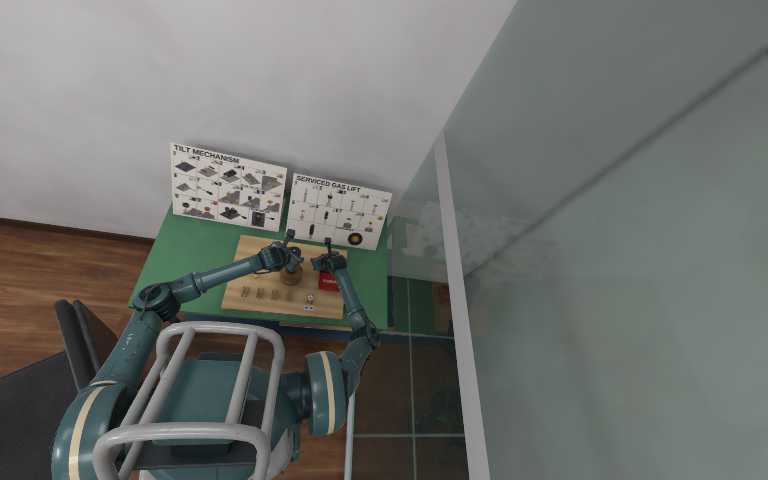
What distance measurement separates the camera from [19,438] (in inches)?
42.74

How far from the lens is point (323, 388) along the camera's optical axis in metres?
0.679

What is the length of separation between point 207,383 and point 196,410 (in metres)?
0.041

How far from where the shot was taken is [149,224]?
1.773m

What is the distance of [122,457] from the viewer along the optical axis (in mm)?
580

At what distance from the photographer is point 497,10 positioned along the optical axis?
85.0 centimetres

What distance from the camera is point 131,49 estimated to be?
3.092 feet

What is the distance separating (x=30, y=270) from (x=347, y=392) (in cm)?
208.1

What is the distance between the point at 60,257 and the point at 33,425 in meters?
1.051

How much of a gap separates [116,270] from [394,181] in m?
1.716

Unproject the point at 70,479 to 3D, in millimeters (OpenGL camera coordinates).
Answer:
(-518, -396, -519)

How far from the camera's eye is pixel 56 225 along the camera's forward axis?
178.1 centimetres

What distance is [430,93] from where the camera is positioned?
41.88 inches

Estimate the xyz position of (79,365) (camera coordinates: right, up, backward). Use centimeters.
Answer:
(-86.8, -35.8, -89.5)

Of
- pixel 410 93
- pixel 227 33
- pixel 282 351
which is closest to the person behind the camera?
pixel 282 351

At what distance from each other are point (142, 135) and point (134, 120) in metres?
0.072

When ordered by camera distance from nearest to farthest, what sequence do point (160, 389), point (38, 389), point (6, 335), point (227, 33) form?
point (160, 389), point (227, 33), point (38, 389), point (6, 335)

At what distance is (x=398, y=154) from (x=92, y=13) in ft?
3.290

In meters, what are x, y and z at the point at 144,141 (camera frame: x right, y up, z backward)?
(-0.954, 0.392, -1.250)

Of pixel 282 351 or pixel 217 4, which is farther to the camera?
pixel 217 4

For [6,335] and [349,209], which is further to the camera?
[6,335]

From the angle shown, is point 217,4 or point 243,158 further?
point 243,158

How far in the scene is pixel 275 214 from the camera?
1360 mm
